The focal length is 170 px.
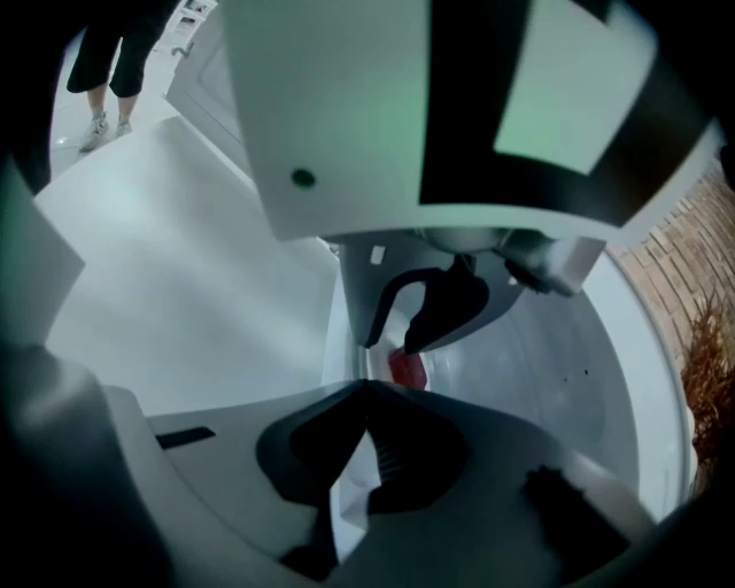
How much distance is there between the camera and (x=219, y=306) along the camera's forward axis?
0.351 ft

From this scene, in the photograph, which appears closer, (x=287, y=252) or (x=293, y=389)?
(x=293, y=389)

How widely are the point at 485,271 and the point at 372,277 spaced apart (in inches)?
2.36

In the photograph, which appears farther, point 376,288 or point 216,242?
point 216,242

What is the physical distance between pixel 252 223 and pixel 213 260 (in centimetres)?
5.8

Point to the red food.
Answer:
(409, 369)

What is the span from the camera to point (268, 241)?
0.158m

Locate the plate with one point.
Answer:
[341, 345]

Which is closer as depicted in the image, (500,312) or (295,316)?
(500,312)

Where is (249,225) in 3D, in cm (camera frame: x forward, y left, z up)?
(14.5, 11.6, 6.5)

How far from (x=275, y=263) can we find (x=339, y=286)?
0.079 metres

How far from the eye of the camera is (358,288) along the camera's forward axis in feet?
0.306

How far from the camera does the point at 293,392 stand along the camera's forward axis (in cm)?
12.8

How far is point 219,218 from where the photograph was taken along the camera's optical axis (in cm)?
12.1

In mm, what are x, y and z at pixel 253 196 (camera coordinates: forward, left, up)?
(156, 125, 104)

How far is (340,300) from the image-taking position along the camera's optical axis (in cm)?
19.8

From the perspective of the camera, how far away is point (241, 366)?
0.104 metres

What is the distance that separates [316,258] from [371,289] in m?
0.132

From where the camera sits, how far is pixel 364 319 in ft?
0.353
